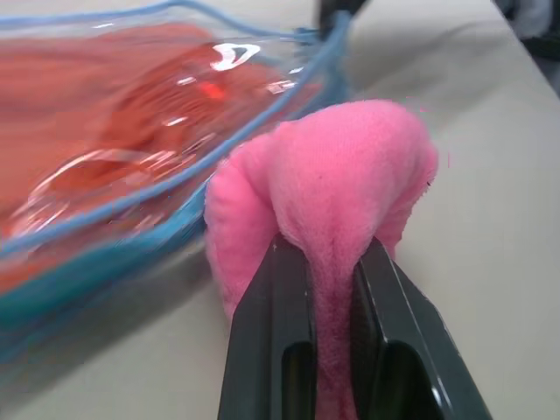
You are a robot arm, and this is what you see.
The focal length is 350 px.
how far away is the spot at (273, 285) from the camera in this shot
64 mm
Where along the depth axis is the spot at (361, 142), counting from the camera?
73 mm
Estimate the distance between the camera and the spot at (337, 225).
68 mm
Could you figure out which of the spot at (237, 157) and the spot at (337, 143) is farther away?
the spot at (237, 157)
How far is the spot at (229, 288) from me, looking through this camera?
99 mm
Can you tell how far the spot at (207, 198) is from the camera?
103 mm
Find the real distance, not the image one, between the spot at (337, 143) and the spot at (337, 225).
19 mm
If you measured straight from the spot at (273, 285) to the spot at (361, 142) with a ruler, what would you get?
35 mm
